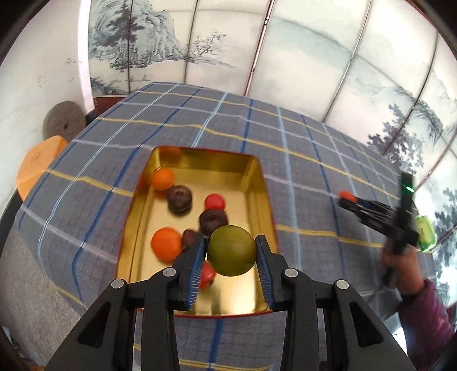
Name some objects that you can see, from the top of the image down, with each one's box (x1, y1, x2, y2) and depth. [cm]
gold rectangular tray: [117, 147, 278, 316]; 31.6 cm
orange fruit: [151, 168, 175, 191]; 24.8 cm
red fruit: [204, 194, 225, 211]; 24.1 cm
orange fruit: [151, 227, 182, 263]; 18.6 cm
red fruit: [199, 261, 216, 289]; 17.9 cm

